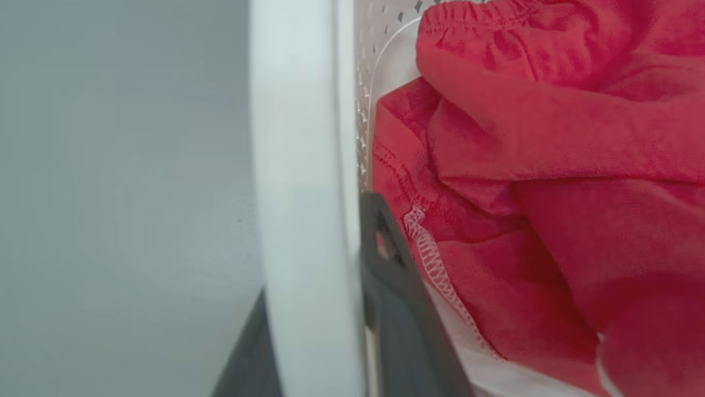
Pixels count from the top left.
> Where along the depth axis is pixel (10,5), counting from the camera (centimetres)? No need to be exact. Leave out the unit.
24
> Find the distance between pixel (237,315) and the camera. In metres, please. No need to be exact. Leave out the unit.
0.23
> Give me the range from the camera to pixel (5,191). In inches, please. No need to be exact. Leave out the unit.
9
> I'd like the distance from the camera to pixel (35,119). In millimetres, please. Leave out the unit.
238
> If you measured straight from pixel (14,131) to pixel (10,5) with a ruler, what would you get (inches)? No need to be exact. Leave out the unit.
3
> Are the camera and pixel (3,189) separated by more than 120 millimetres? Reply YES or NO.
YES
